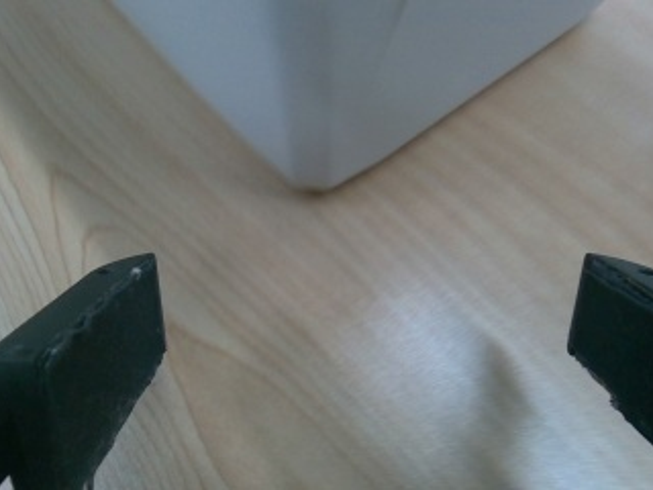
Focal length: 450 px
What is the distance between the camera and the spot at pixel (x=35, y=207)? Answer in cm.
=> 14.3 cm
distance from camera to the spot at pixel (x=556, y=280)? Answer in cm.
=> 12.8 cm
Camera distance of the spot at pixel (x=17, y=299)? Answer in cm.
=> 12.9 cm
Pick the nearer of the spot at pixel (x=505, y=464) and the spot at pixel (x=537, y=280).
=> the spot at pixel (x=505, y=464)
Is the spot at pixel (x=647, y=213) or is the spot at pixel (x=400, y=60) the farther one from the camera?
=> the spot at pixel (x=647, y=213)
